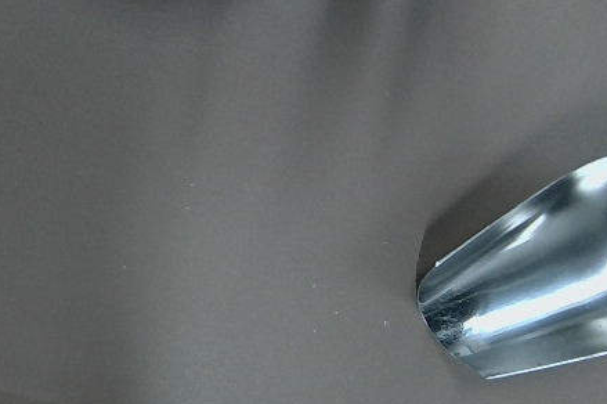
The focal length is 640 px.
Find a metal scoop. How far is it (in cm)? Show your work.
Position in the image: (570, 273)
Endpoints: (547, 185), (587, 358)
Apparent size = sqrt((587 - 547)^2 + (358 - 185)^2) = 178 px
Real size: about 9.1 cm
Distance from the camera = focal length * real size / apparent size = 640 * 9.1 / 178 = 32.7 cm
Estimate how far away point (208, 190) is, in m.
0.327
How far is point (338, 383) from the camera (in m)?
0.343
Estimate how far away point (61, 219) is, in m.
0.323
